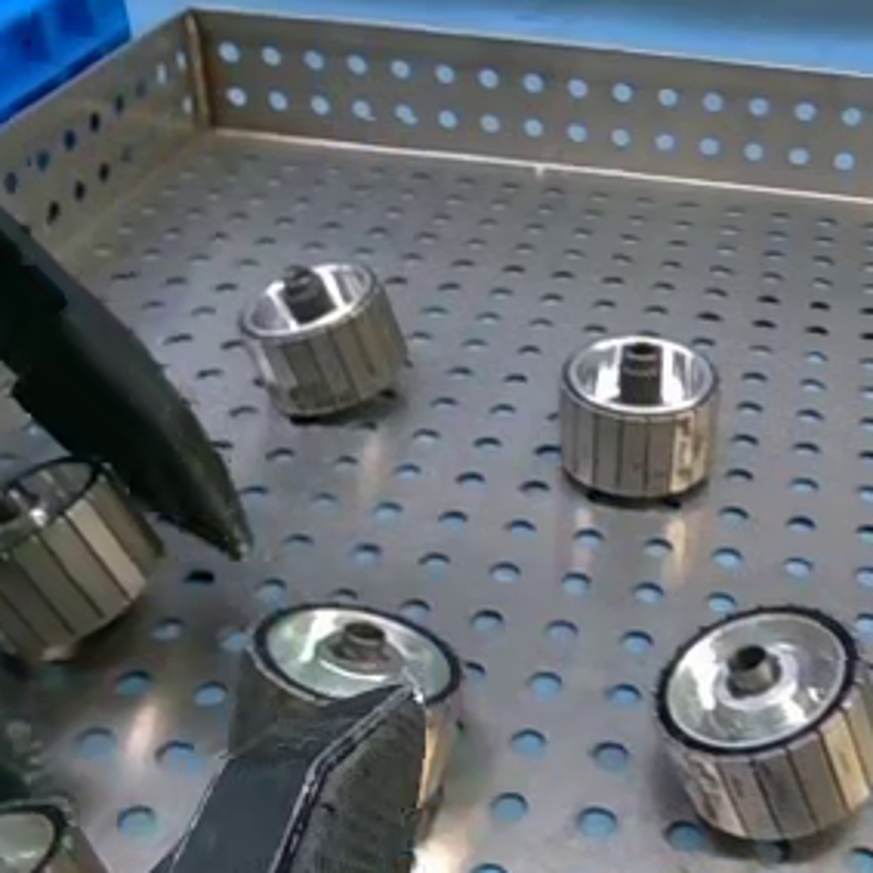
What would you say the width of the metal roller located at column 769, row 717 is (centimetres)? 3.4 centimetres
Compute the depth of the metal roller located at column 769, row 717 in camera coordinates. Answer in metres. 0.200 metres
